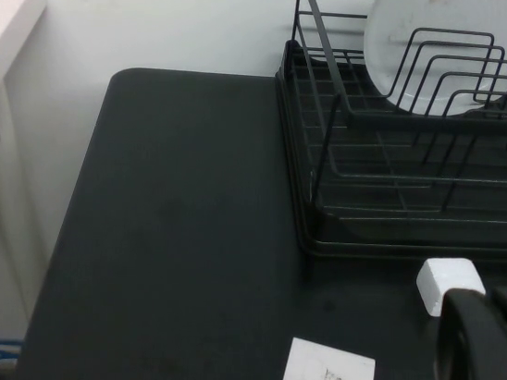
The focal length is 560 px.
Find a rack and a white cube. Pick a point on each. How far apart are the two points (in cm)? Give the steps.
Rack: pixel (488, 153), depth ≈ 60.1 cm
White cube: pixel (441, 275), depth ≈ 42.4 cm
Offset in the image plane ≈ 14.8 cm
Depth offset = 60.1 - 42.4 = 17.7 cm
Distance = √(offset in the image plane² + depth offset²) = √(14.8² + 17.7²) = 23.1 cm
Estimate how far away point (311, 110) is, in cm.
62.5
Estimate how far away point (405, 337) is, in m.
0.410
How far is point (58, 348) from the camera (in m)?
0.376
